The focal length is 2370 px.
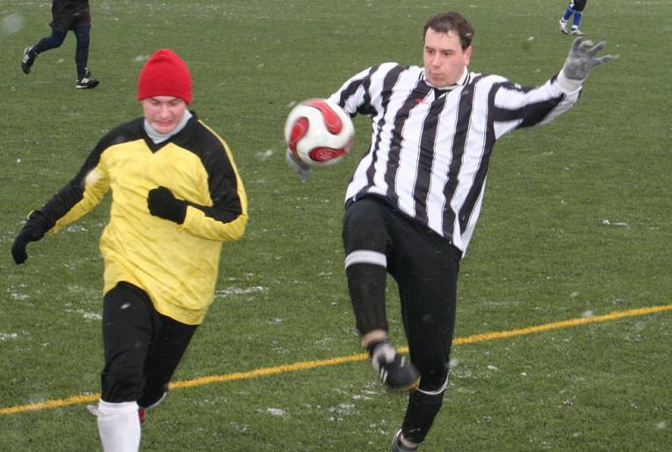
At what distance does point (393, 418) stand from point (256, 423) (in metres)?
0.75

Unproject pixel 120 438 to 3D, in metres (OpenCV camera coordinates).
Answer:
(-0.84, 0.83, 9.26)

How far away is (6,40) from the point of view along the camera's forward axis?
4035 centimetres

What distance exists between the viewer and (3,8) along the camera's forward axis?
47198 mm

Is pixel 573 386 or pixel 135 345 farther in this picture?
pixel 573 386

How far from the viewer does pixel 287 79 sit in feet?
117

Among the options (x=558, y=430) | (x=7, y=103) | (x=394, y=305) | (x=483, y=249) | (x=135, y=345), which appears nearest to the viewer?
(x=135, y=345)

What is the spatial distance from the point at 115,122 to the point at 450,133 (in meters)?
18.4

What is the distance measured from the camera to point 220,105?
3122cm

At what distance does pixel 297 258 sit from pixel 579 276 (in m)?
2.22

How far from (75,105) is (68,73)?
16.9 ft

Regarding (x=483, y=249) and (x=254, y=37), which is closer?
(x=483, y=249)

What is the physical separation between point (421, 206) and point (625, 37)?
126 ft

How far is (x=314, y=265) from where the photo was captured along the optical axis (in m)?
18.0

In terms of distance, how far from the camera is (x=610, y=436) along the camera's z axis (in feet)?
38.6

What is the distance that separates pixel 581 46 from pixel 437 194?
2.97 ft

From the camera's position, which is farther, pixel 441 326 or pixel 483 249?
pixel 483 249

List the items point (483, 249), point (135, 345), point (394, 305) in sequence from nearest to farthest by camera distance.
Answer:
point (135, 345) < point (394, 305) < point (483, 249)

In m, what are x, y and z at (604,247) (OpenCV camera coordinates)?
(2.18, 0.17, 19.26)

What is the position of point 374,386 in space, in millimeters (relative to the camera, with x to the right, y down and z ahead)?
(214, 889, 13131)

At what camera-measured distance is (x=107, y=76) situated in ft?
115

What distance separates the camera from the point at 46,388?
12742 millimetres

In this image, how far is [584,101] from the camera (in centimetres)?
3366
